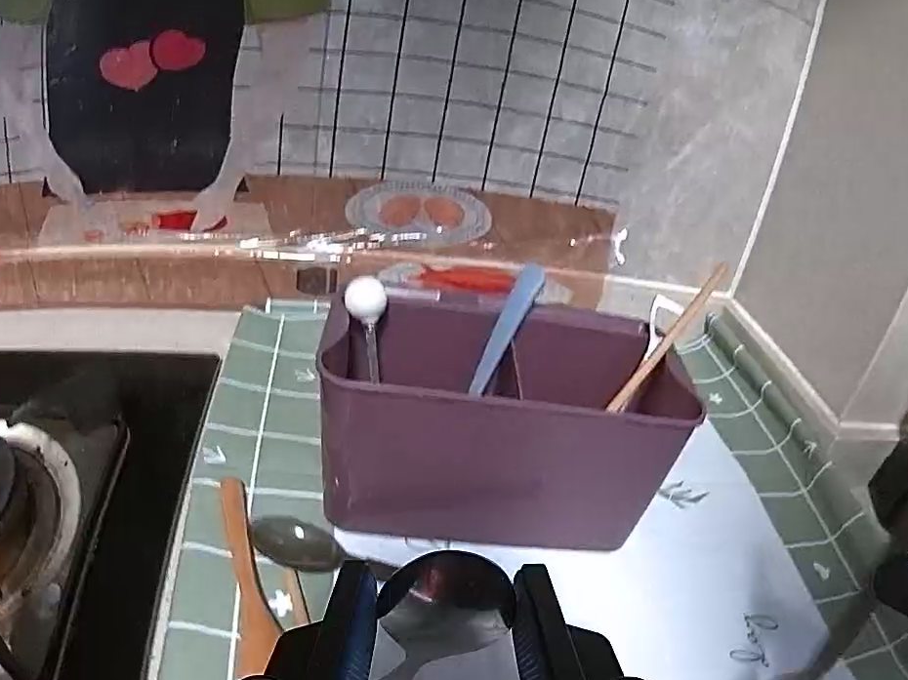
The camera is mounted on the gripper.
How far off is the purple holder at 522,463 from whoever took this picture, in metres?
Looks like 0.291 metres.
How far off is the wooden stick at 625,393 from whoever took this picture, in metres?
Looks like 0.326 metres.
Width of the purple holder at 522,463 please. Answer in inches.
roughly 4.3 inches
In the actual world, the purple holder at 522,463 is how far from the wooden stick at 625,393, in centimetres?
Roughly 8.1 centimetres.
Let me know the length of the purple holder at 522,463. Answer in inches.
Best guess, 7.0 inches.
